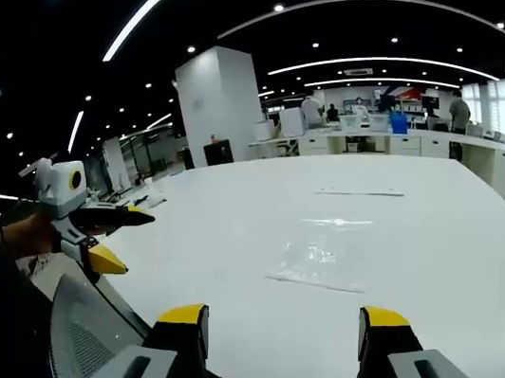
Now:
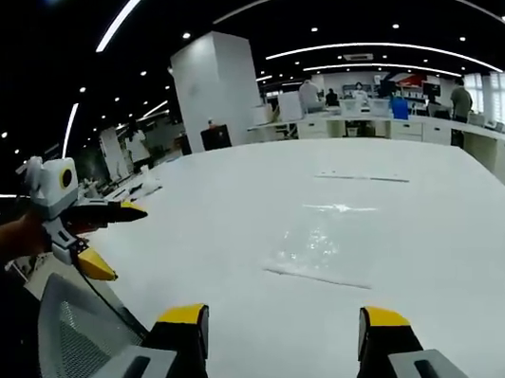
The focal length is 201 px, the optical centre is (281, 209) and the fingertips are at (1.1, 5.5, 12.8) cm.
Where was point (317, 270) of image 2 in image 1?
[317, 277]
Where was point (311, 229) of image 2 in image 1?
[310, 241]
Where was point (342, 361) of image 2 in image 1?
[340, 359]
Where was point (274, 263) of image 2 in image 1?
[274, 271]
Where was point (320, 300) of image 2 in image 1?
[319, 304]
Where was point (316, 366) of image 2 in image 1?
[316, 363]
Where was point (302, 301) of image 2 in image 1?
[302, 305]
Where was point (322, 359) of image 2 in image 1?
[321, 357]
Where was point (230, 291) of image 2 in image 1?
[232, 295]
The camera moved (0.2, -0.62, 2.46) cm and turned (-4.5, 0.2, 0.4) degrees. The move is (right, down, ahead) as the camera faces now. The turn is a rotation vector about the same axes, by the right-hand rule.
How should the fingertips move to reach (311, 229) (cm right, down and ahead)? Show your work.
Same point in image 1: (310, 241)
Lens distortion: small
With the camera's turn undone = (310, 241) rotated by (4.5, -0.2, -0.4) degrees = (309, 225)
Shift in y = 225 - 229 = -4 px, too small to triangulate
Depth by eye: about 38.5 cm
Right of the camera = (x - centre x) * depth / focal length = (311 - 281) * 38.5 / 201 = 5.7 cm
Down from the camera = (y - centre y) * depth / focal length = (229 - 209) * 38.5 / 201 = 3.8 cm
From the fingertips = (right, down, depth) - fingertips = (5.7, 3.8, 38.5) - (1.1, 5.5, 12.8) = (4.6, -1.7, 25.7) cm
Is that point where the fingertips would close? no
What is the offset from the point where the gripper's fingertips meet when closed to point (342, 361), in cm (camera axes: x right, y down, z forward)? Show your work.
Same point in image 1: (340, 359)
Lens distortion: noticeable, but triangulation still works here
With the camera's turn undone = (340, 359) rotated by (4.5, -0.2, -0.4) degrees = (337, 335)
Shift in y = 335 - 361 = -26 px
Pixels from centre = 335 - 209 = 126 px
Depth = (focal length * move down - pixels from centre * move ahead) / shift = (201 * (-0.62) - 126 * 2.46) / (-26) = (-124.62 - 309.96) / (-26) = -434.58 / (-26) = 16.7 cm
Right of the camera: about 6.6 cm
Down from the camera: about 16.7 cm
From the fingertips = (right, down, depth) - fingertips = (6.6, 16.7, 16.7) - (1.1, 5.5, 12.8) = (5.5, 11.2, 3.9) cm
Is that point where the fingertips would close? no
